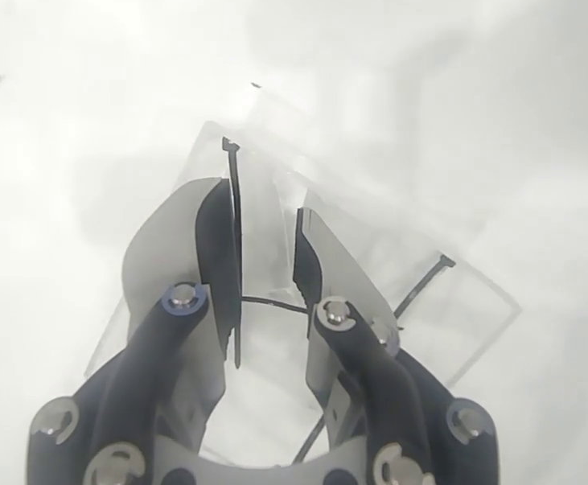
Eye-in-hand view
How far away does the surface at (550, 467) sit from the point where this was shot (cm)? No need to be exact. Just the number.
16
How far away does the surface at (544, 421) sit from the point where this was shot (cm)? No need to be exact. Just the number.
16
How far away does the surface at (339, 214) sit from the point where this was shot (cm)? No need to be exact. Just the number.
14
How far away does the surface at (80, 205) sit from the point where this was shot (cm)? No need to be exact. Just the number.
15
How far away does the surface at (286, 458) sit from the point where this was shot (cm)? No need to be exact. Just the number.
18
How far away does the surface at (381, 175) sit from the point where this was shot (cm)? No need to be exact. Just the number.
14
